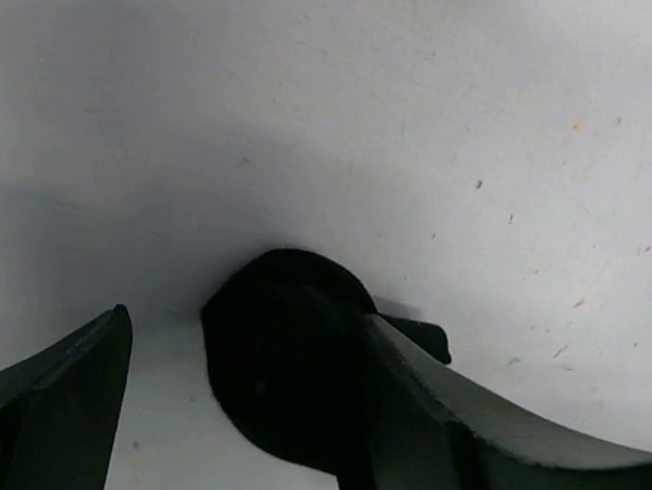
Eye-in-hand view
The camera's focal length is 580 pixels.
Let me know the depth of the spot at pixel x=139, y=363. Round it. Answer in a sentence.
Along the camera's viewing axis, the spot at pixel x=139, y=363 is 17 cm out.
Is the spot at pixel x=224, y=168 more than 8.4 cm from where the picture was taken? Write 1 for yes and 0 for no.
1
Tell me which of the spot at pixel x=160, y=334 and the spot at pixel x=98, y=433 is more distant from the lens. Answer in a sentence.
Comparing how far the spot at pixel x=160, y=334 and the spot at pixel x=98, y=433 are from the camera, the farther is the spot at pixel x=160, y=334.
Which of the spot at pixel x=344, y=298 or the spot at pixel x=43, y=247 is the shorter distance from the camera? Answer in a sentence.
Of the spot at pixel x=344, y=298 and the spot at pixel x=43, y=247, nearest the camera position is the spot at pixel x=43, y=247.
is the spot at pixel x=381, y=366 closer than 20 cm to the camera
Write 1 for yes and 0 for no.
1
